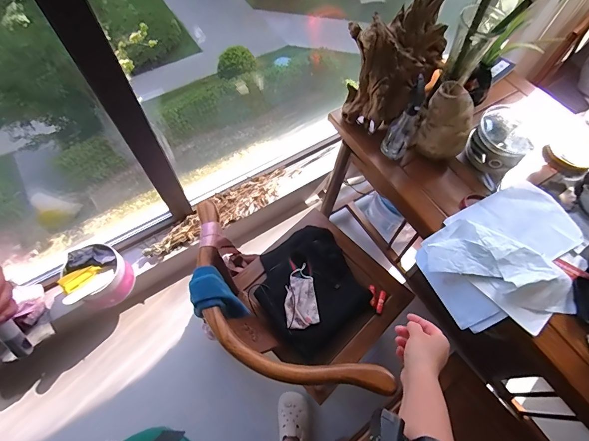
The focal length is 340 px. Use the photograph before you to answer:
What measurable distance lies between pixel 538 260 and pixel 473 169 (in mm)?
308

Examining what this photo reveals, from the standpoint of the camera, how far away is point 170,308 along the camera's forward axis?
1.459 m

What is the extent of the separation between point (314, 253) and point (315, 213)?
0.552 ft

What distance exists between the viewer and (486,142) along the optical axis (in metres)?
0.935

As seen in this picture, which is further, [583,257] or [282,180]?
[282,180]

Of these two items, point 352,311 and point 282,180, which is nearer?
point 352,311

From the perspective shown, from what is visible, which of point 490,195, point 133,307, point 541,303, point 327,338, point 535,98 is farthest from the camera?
point 133,307

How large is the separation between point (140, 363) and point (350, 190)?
3.848 ft

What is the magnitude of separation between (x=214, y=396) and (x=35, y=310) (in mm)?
703

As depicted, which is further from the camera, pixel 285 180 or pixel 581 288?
pixel 285 180

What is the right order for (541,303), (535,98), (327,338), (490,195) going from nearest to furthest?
(541,303), (490,195), (327,338), (535,98)

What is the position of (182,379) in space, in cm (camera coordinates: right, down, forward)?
(-44.2, 62.7, 135.4)

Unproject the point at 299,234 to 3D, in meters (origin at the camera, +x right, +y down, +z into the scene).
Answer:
(0.017, 0.045, 1.136)

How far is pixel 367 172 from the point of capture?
1.043 meters

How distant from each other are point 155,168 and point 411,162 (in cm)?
88.2

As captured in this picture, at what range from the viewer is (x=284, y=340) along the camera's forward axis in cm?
95.9

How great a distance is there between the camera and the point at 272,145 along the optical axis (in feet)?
5.474

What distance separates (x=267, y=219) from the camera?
1.622 m

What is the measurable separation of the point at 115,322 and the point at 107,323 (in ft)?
0.099

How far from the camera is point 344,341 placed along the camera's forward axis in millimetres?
1016

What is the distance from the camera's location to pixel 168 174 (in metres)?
1.295

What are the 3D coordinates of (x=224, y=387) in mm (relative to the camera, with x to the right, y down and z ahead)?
(-274, 651, 1339)

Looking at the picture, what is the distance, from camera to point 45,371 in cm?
132.8
